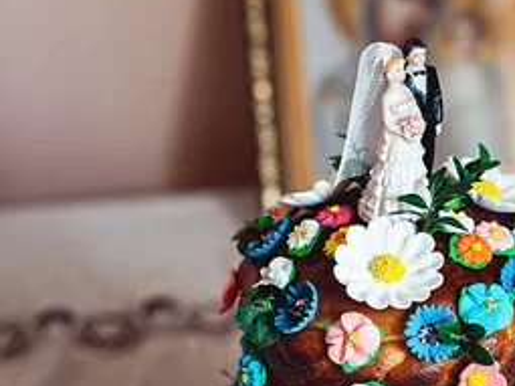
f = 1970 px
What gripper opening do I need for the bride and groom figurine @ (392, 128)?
Approximately 49 millimeters
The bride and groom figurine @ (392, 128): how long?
Approximately 98 millimeters
